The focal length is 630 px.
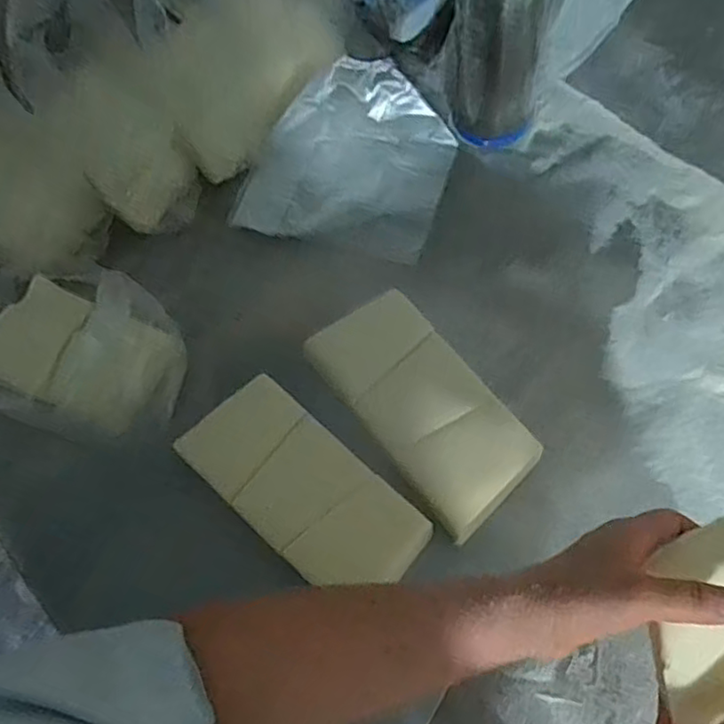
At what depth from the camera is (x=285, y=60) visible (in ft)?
2.42

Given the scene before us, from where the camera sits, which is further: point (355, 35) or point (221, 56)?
point (355, 35)

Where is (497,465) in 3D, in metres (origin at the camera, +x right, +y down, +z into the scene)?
(0.117, 0.091, 0.533)

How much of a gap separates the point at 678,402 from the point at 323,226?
0.40 m

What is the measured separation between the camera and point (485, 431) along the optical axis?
1.803 feet

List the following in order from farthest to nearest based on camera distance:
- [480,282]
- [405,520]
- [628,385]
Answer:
1. [480,282]
2. [628,385]
3. [405,520]

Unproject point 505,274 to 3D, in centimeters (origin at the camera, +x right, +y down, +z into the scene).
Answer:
(14.8, -8.6, 65.4)

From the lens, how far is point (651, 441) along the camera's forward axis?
0.56m

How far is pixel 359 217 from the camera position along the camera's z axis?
69.7 centimetres

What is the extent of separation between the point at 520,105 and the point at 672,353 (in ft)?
1.05

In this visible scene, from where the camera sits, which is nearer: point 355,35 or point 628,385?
point 628,385

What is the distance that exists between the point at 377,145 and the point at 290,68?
0.12m

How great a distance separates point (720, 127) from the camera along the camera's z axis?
0.64m

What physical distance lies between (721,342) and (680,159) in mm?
226

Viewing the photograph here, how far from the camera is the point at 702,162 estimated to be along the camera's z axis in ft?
2.23

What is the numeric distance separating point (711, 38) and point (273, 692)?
25.97 inches

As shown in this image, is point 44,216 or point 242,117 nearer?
point 44,216

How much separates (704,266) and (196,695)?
59.8 cm

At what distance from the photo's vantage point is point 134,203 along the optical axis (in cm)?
73.3

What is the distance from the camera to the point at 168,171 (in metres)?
0.74

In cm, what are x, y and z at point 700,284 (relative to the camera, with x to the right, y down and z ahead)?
(33.7, -7.5, 62.0)

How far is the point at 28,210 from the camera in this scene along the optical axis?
0.65 metres

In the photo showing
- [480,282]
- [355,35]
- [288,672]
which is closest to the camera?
[288,672]
